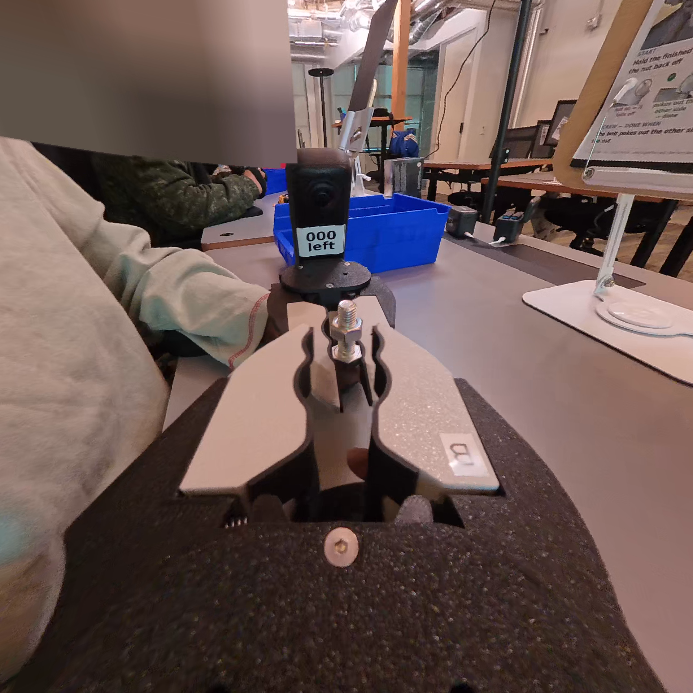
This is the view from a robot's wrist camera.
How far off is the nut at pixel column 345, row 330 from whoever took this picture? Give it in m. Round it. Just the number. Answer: 0.15
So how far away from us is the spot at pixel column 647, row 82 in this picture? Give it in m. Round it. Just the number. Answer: 0.30
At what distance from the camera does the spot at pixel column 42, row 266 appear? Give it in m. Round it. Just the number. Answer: 0.22
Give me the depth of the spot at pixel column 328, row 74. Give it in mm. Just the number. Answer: 4462
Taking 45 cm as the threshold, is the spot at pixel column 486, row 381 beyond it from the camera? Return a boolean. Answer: False
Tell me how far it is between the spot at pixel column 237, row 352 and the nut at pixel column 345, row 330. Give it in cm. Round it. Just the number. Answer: 19
